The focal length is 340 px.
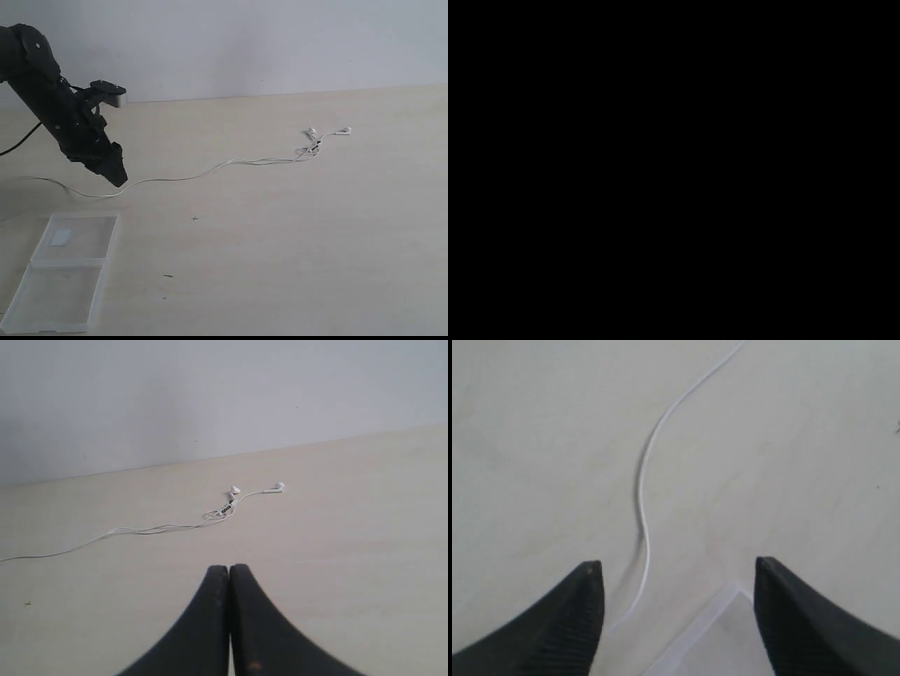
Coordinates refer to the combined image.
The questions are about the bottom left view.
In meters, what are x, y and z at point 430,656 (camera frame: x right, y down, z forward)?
(0.181, 0.141, 0.302)

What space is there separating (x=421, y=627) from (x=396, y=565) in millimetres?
86

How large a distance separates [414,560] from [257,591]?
0.377m

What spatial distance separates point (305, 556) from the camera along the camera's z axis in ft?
1.438

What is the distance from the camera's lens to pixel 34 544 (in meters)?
0.568

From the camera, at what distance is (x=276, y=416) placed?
716mm

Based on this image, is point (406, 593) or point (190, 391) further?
point (190, 391)

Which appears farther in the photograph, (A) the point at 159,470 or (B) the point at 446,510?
(A) the point at 159,470

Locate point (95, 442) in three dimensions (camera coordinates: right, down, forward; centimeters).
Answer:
(-28.2, -11.3, 77.0)

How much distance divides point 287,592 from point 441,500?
282 millimetres

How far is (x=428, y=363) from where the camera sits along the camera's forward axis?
0.646 meters

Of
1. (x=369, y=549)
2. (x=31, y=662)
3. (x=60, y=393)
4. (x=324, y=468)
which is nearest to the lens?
(x=31, y=662)

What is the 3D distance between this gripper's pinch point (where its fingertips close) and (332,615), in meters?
0.274

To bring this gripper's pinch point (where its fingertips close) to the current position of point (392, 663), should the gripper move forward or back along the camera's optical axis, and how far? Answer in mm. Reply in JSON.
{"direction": "forward", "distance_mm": 182}

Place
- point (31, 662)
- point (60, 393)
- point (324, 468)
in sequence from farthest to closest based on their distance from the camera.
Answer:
1. point (60, 393)
2. point (324, 468)
3. point (31, 662)

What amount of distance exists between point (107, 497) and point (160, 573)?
28.1 centimetres

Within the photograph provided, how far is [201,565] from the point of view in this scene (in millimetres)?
455

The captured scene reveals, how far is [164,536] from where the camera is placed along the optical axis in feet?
1.730

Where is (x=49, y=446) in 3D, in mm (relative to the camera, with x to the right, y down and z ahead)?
(-388, -106, 779)

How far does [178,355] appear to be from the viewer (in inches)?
25.81

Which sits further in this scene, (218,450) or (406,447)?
(218,450)

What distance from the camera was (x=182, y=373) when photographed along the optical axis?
2.212ft

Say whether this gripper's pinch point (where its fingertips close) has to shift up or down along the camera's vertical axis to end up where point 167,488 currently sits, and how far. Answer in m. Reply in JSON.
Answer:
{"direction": "up", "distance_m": 0.044}

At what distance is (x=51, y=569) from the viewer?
0.501 metres

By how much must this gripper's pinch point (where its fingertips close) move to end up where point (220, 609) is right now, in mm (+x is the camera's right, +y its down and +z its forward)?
(-2, -5, -33)

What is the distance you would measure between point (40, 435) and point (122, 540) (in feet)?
1.279

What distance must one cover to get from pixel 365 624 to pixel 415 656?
49 millimetres
